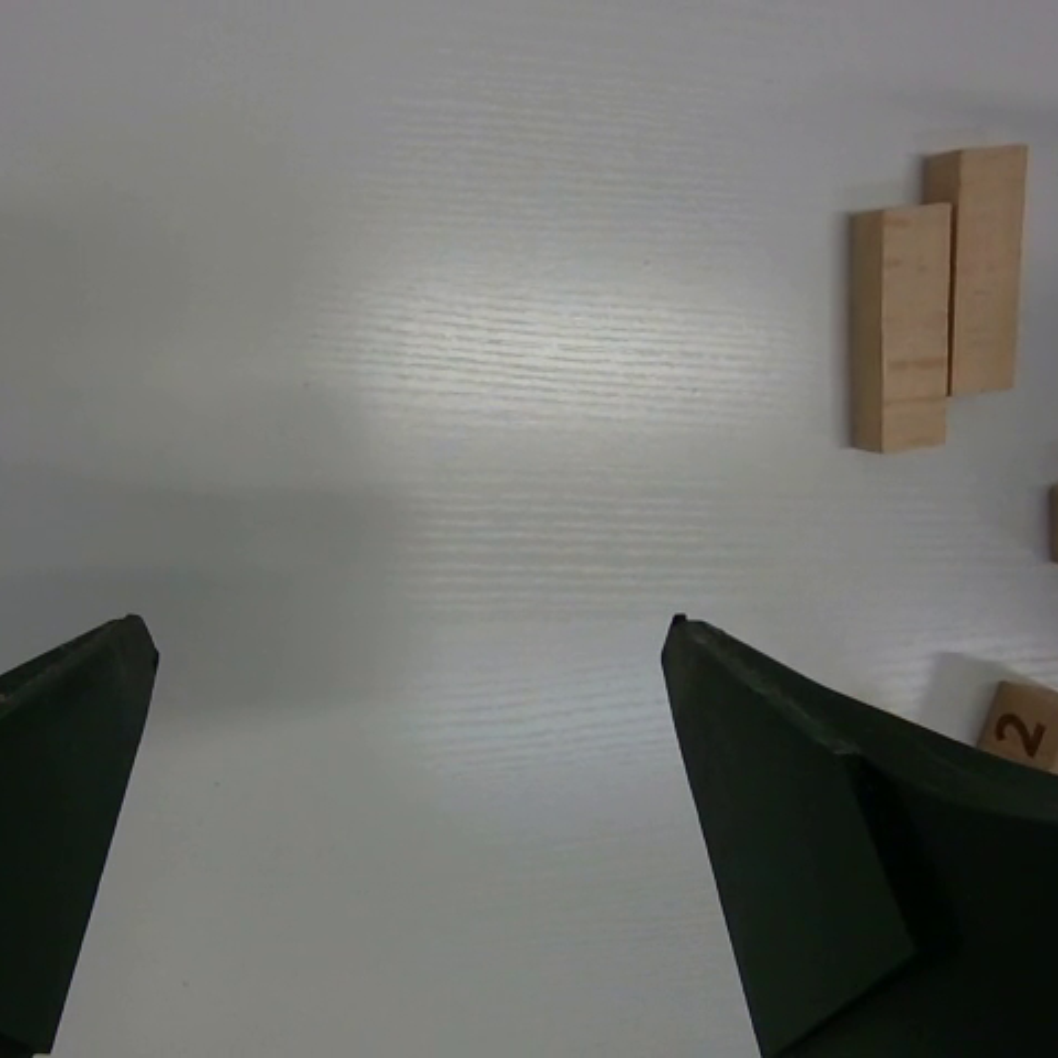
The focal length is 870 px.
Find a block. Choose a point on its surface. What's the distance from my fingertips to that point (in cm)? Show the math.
Where the fingertips would meet: pixel (403, 637), depth ~ 14.9 cm
Block: pixel (979, 181), depth ~ 26.2 cm
Forward = object depth - fingertip depth = 26.2 - 14.9 = 11.3 cm
Right of the fingertips ~ 17.1 cm
Down from the fingertips ~ -12.5 cm
Distance = sqrt(forward**2 + right**2 + down**2) = sqrt(11.3**2 + 17.1**2 + (-12.5)**2) = 24.0 cm
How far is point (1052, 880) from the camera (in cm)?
5.5
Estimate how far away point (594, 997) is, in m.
0.310
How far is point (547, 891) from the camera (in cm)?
29.6
